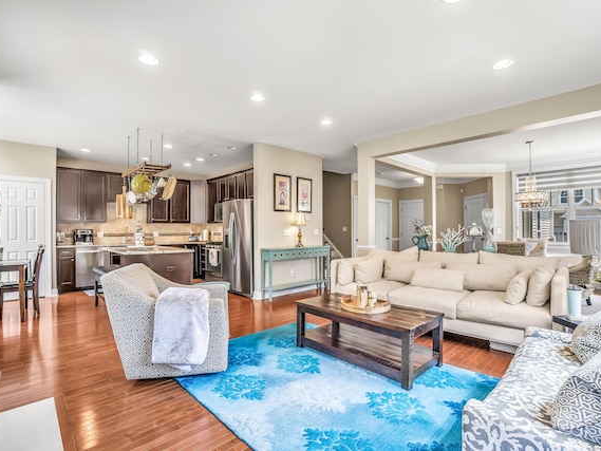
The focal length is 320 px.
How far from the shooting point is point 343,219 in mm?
8307

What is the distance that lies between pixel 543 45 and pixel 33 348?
533 centimetres

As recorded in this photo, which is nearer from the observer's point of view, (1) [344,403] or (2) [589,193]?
(1) [344,403]

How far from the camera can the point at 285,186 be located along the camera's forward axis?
574cm

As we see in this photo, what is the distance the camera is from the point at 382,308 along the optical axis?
9.06 feet

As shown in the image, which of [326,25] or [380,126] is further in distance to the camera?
[380,126]

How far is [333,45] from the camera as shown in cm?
255

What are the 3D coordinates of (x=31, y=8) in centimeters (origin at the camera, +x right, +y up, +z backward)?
(-178, 143, -204)

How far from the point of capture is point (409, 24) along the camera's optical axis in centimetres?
231

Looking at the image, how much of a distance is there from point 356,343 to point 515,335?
57.1 inches

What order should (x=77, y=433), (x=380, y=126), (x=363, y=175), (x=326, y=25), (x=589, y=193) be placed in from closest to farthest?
1. (x=77, y=433)
2. (x=326, y=25)
3. (x=380, y=126)
4. (x=363, y=175)
5. (x=589, y=193)

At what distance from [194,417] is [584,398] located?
194cm

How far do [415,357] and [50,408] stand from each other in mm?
2702

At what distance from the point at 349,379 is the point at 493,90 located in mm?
3240

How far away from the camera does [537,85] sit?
131 inches

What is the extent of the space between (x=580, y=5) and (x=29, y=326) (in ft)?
19.5

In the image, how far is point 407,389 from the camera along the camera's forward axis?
2.30 m

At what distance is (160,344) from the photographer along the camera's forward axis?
232cm

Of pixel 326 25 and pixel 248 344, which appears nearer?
pixel 326 25

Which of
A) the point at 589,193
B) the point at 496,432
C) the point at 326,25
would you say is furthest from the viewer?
the point at 589,193

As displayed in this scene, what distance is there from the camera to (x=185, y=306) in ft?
7.78

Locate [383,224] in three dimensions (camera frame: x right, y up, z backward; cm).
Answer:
(250, 3, -968)

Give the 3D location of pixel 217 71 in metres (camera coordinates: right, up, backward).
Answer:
(-0.77, 1.42, -2.91)
